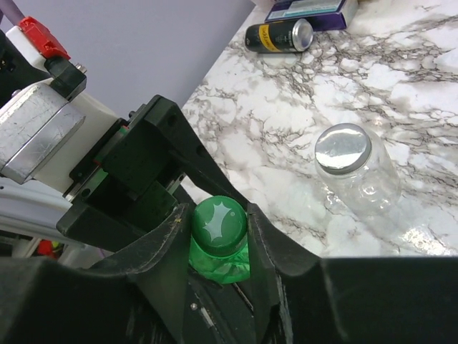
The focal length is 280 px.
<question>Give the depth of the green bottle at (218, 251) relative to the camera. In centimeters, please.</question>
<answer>14.0 cm</answer>
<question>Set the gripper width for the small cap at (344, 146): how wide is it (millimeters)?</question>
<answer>53 mm</answer>
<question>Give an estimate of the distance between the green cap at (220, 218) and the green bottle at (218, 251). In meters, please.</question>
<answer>0.016 m</answer>
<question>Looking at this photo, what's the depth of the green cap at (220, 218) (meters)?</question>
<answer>0.142 m</answer>
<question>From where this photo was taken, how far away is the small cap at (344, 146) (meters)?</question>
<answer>0.274 m</answer>
